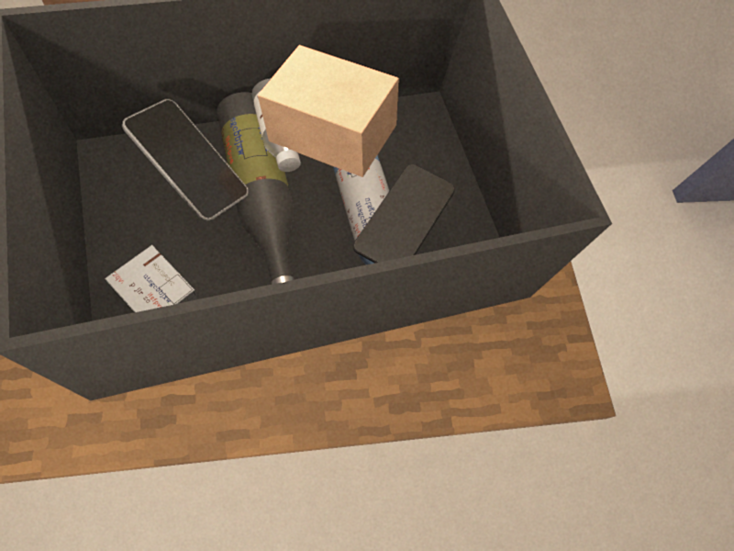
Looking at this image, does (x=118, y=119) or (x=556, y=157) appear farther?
(x=118, y=119)

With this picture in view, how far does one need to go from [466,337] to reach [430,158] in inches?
11.72

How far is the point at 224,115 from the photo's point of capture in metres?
0.75

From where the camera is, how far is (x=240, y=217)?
70.1 centimetres

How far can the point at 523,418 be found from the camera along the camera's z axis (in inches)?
27.28

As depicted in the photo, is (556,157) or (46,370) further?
(556,157)

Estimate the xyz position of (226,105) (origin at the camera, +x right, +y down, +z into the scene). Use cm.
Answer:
(-20.1, -24.3, 75.1)

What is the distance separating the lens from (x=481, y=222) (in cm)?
80.4

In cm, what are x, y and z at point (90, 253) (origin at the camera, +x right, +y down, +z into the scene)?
(-37.4, -3.0, 70.9)

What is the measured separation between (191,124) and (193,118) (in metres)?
0.13

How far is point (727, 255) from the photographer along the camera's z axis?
1912 mm

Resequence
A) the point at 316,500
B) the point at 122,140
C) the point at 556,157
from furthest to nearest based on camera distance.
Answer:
the point at 316,500, the point at 122,140, the point at 556,157

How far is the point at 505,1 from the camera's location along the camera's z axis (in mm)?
2320

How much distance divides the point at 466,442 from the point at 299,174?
41.28 inches

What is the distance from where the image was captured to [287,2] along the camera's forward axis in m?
0.66

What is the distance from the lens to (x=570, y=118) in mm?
2090

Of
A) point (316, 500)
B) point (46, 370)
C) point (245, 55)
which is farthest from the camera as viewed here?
point (316, 500)

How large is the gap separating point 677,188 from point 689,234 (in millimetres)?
181

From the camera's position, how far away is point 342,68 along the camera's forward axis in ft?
2.07

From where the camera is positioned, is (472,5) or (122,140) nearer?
(472,5)

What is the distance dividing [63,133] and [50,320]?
1.030 feet

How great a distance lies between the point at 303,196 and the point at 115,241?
26.8 cm

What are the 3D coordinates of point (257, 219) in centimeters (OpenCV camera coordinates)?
(-14.3, -7.4, 68.7)
